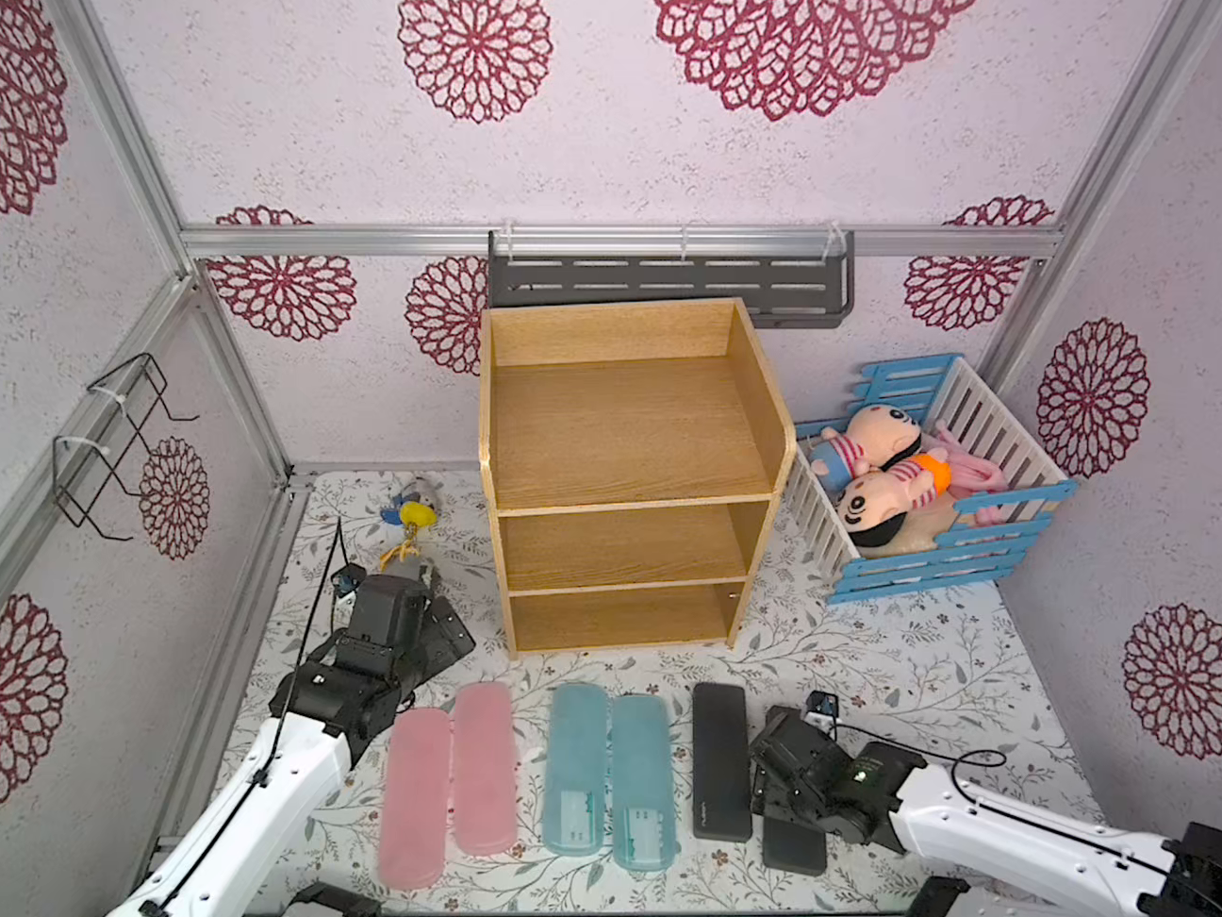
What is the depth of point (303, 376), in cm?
113.3
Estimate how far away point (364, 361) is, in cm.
111.5
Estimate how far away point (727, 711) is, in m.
0.922
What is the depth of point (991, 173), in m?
0.908
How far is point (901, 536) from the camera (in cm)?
101.9
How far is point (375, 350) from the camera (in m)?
1.103
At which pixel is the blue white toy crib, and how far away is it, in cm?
(927, 477), 99.7 cm
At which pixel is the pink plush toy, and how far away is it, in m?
(970, 474), 1.052 m
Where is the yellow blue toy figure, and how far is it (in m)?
(406, 508), 1.131 m
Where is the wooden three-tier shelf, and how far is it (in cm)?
(637, 460), 80.5 cm
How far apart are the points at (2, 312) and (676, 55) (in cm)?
75.6
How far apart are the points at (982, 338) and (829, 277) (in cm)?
33.4
